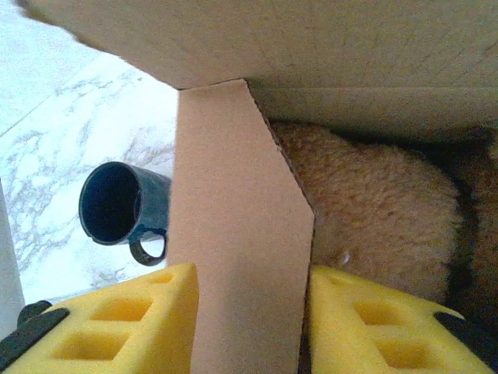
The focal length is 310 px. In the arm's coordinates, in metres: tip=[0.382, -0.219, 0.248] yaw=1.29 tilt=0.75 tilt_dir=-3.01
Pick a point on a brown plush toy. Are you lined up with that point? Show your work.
Brown plush toy: pixel (384, 204)
Where the gripper would land if it went straight down: (270, 272)
Offset right in the image ~ 0.044 m
Offset up in the image ~ 0.028 m
Image right, in the arm's axes = (cos(yaw), sin(yaw)) = (cos(1.29), sin(1.29)) = (0.277, 0.961)
Image up, in the arm's axes = (-sin(yaw), cos(yaw)) = (-0.961, 0.277)
Move = offset right * image right + offset up * image up = 0.044 * (0.277, 0.961) + 0.028 * (-0.961, 0.277) = (-0.015, 0.050) m
Target = tip + move = (0.382, -0.219) + (-0.015, 0.050) = (0.367, -0.169) m
Distance to move = sqrt((-0.015)**2 + 0.050**2) = 0.052 m
Lined up (within 0.02 m)? 0.052 >= 0.02, so no
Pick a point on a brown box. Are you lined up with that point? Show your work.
Brown box: pixel (353, 58)
Where the gripper would land if it went straight down: (270, 272)
Offset right in the image ~ 0.034 m
Offset up in the image ~ 0.062 m
Image right, in the arm's axes = (cos(yaw), sin(yaw)) = (cos(1.29), sin(1.29)) = (0.277, 0.961)
Image up, in the arm's axes = (-sin(yaw), cos(yaw)) = (-0.961, 0.277)
Move = offset right * image right + offset up * image up = 0.034 * (0.277, 0.961) + 0.062 * (-0.961, 0.277) = (-0.050, 0.050) m
Target = tip + move = (0.382, -0.219) + (-0.050, 0.050) = (0.332, -0.169) m
Distance to move = sqrt((-0.050)**2 + 0.050**2) = 0.071 m
Lined up (within 0.02 m)? 0.071 >= 0.02, so no
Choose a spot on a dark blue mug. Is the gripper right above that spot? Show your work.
Dark blue mug: pixel (123, 198)
Where the gripper would land if it went straight down: (270, 272)
Offset right in the image ~ -0.254 m
Offset up in the image ~ 0.058 m
Image right, in the arm's axes = (cos(yaw), sin(yaw)) = (cos(1.29), sin(1.29)) = (0.277, 0.961)
Image up, in the arm's axes = (-sin(yaw), cos(yaw)) = (-0.961, 0.277)
Move = offset right * image right + offset up * image up = -0.254 * (0.277, 0.961) + 0.058 * (-0.961, 0.277) = (-0.126, -0.228) m
Target = tip + move = (0.382, -0.219) + (-0.126, -0.228) = (0.256, -0.447) m
Distance to move = sqrt((-0.126)**2 + (-0.228)**2) = 0.260 m
Lined up (within 0.02 m)? 0.260 >= 0.02, so no
